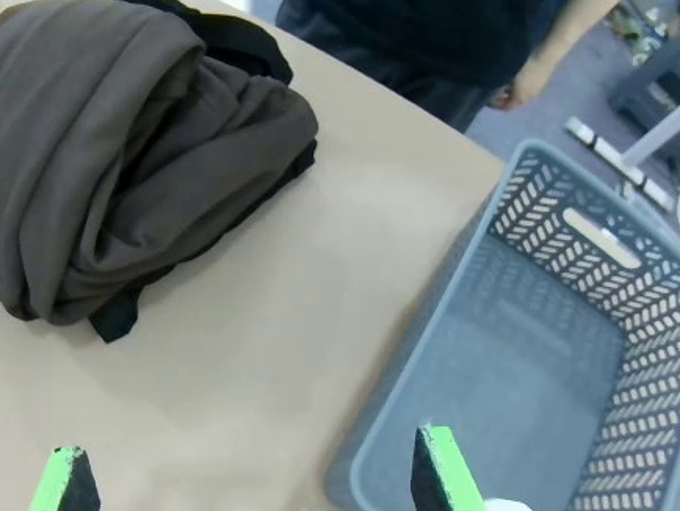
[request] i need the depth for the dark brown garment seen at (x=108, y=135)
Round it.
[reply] 12 inches from the camera.
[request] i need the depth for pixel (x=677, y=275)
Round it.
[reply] 17 inches from the camera.
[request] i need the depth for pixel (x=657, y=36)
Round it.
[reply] 92 inches from the camera.
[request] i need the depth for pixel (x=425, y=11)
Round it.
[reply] 25 inches from the camera.
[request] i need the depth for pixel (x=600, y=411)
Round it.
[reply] 19 inches from the camera.
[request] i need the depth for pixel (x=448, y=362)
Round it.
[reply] 18 inches from the camera.
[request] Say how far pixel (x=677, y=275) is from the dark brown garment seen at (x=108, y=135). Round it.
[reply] That's roughly 18 inches.
